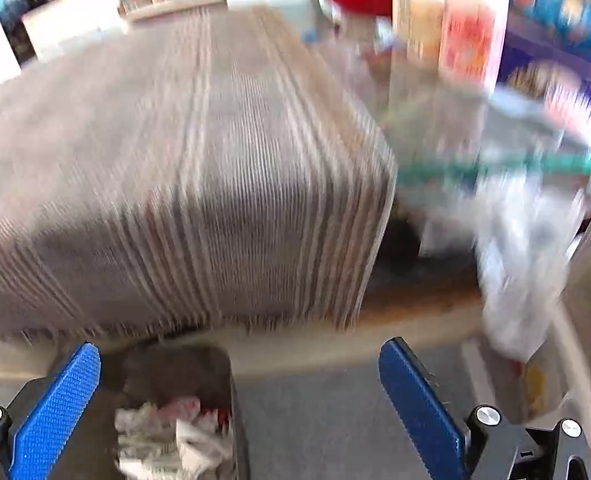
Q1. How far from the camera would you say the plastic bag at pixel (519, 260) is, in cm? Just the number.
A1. 25

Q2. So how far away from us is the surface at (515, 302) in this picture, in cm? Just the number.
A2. 25

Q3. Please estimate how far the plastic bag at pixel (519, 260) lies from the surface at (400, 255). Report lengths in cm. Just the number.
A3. 16

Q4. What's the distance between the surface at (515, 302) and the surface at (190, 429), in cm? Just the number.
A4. 32

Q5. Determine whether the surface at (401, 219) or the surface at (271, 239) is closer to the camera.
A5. surface at (271, 239)

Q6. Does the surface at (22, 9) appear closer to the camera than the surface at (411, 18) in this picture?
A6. no

